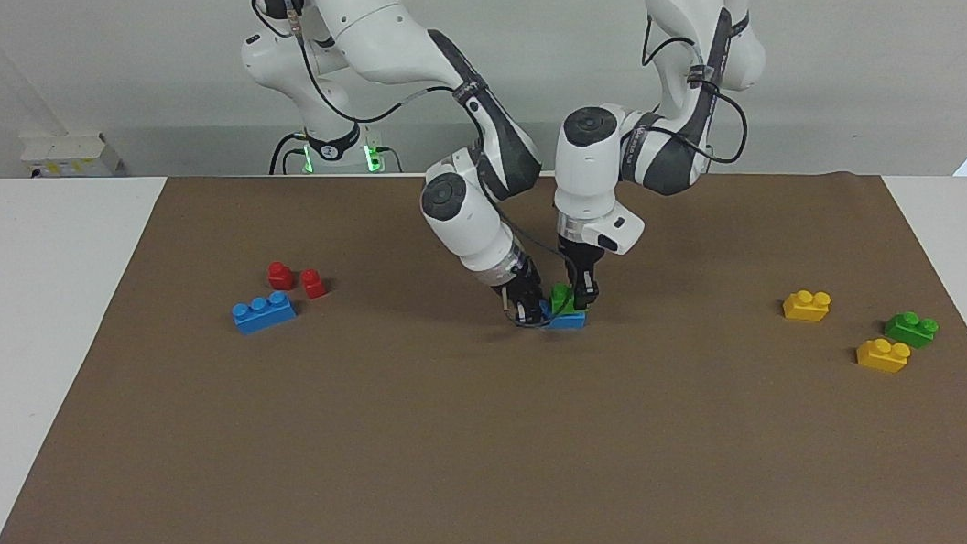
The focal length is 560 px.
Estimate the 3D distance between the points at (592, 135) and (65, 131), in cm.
195.1
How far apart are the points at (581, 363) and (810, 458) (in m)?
0.386
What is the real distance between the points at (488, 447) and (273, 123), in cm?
146.4
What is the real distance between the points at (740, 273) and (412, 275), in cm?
63.4
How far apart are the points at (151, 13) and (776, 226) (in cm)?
170.9
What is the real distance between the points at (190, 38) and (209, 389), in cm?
118.8
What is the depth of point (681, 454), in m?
0.886
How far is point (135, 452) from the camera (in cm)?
87.1
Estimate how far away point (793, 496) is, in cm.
84.9
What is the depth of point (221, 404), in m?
0.923
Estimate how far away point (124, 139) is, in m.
1.888
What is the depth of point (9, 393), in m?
0.922
